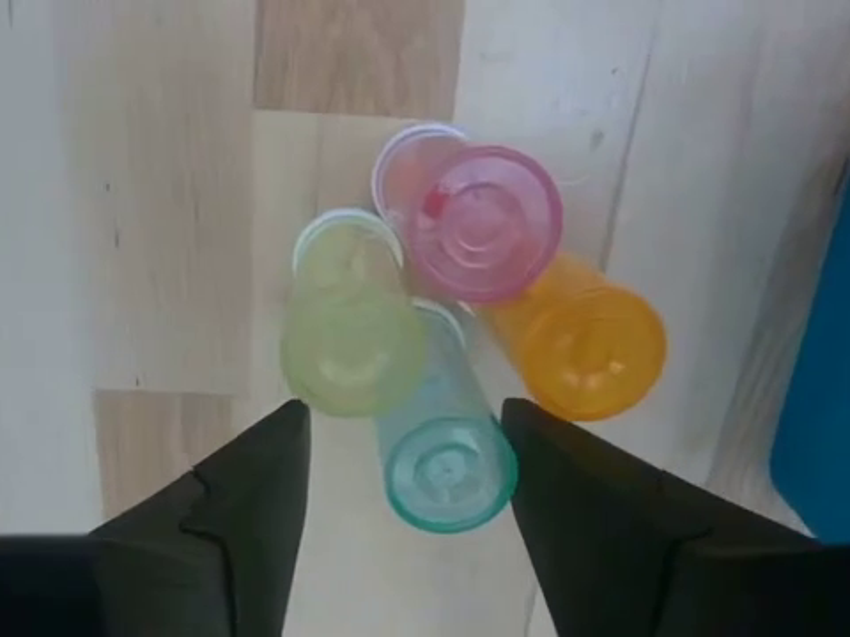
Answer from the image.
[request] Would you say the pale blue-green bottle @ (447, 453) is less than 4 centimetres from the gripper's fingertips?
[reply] Yes.
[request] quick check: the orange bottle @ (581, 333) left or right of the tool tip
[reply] Right.
